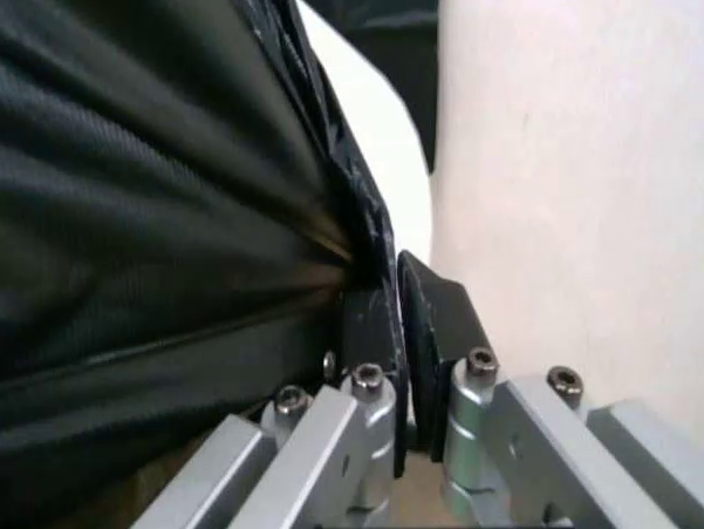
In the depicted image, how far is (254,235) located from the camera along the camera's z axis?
114 millimetres

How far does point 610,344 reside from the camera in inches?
18.37

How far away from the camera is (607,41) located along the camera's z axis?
0.337m

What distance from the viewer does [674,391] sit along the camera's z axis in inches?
18.52

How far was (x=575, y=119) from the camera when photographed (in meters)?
0.370

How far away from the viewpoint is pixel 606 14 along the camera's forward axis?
32.9 cm

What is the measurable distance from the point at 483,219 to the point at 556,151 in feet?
0.305

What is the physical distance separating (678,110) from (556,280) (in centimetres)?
16.9

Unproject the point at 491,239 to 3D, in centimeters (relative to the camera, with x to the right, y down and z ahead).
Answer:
(16.4, -2.2, 45.3)

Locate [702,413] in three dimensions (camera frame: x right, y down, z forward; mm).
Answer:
(438, 140, 472)

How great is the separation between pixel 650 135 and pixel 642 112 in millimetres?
20

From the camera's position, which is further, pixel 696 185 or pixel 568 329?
pixel 568 329

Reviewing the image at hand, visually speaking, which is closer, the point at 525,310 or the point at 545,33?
the point at 545,33

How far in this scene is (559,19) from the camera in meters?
0.339

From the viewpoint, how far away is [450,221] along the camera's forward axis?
0.459 m

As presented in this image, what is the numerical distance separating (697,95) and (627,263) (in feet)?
0.451

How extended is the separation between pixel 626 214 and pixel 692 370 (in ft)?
0.620

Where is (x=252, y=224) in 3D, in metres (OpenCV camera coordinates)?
(-0.030, -0.009, 0.113)

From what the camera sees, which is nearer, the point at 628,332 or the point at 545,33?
the point at 545,33

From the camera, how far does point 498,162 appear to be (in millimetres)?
411
